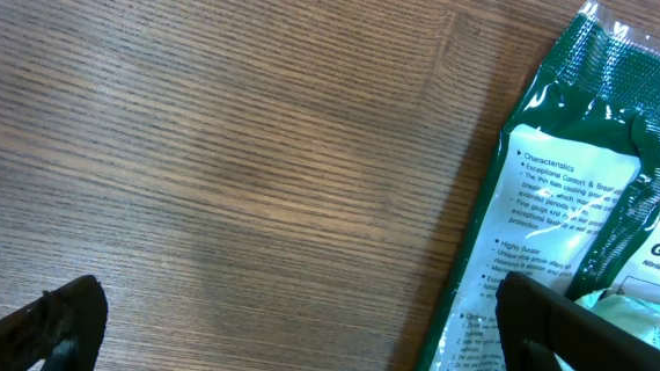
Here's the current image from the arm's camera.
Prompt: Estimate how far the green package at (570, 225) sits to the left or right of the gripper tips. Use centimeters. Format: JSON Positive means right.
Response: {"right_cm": 10.6}

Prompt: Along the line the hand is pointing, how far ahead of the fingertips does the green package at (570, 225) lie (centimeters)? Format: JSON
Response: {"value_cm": 5.0}

